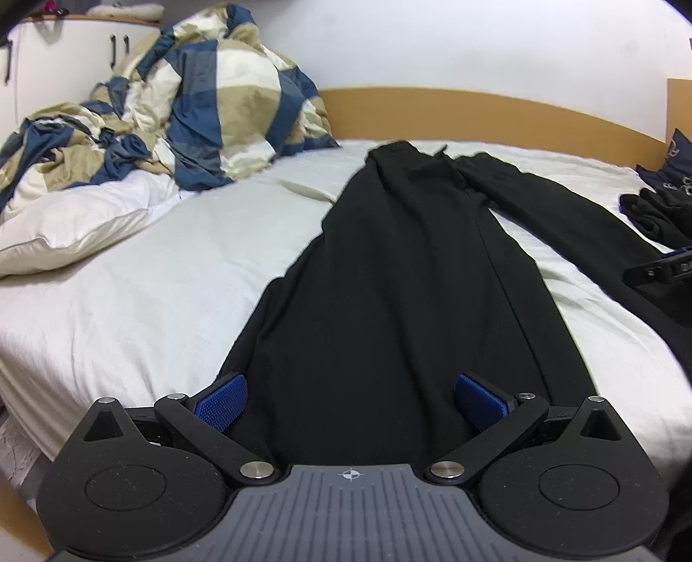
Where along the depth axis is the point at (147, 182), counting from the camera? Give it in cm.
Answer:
around 50.6cm
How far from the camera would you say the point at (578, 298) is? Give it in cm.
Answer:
around 20.1cm
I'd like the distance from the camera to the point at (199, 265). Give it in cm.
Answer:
around 30.3cm
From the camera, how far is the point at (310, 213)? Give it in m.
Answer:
around 0.413m
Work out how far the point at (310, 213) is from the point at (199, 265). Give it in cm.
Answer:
around 17.0cm
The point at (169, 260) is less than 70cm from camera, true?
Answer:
yes
